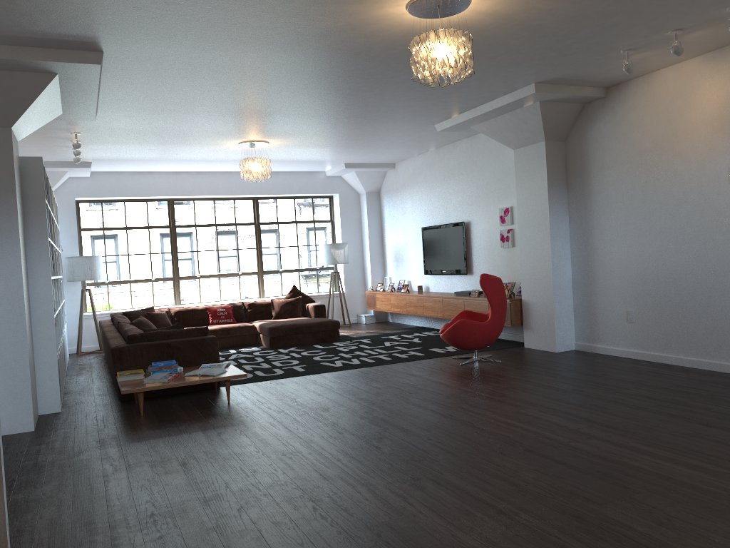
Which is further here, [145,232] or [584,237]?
[145,232]

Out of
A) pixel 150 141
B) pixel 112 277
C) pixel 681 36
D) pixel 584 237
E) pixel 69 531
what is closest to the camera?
pixel 69 531

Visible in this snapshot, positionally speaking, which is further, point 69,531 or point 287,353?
point 287,353

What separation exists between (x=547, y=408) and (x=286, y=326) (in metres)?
5.20

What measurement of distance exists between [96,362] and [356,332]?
162 inches

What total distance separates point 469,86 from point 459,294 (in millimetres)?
3746

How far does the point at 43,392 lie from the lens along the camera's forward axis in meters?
5.93

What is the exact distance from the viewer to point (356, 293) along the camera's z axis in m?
12.5

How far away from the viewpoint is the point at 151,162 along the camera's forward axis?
1000 centimetres

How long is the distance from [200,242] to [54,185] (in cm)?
265

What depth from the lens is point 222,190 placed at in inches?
451

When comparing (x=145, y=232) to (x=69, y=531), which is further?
(x=145, y=232)

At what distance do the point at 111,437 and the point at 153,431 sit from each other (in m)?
0.31

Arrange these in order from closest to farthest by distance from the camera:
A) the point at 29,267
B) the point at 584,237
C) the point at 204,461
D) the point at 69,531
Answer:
the point at 69,531
the point at 204,461
the point at 29,267
the point at 584,237

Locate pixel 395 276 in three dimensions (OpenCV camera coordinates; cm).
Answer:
(58, 5, 1205)

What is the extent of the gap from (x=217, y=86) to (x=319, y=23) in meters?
1.81

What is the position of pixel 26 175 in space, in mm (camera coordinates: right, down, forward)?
(-3146, -912, 5879)

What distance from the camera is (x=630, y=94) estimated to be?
674cm

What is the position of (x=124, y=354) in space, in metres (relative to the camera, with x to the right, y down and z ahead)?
(-2.39, 0.80, 6.28)

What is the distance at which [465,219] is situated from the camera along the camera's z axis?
9739 millimetres

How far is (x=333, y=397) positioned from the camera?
5889mm

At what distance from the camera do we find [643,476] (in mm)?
3457

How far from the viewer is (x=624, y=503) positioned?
3.12 meters
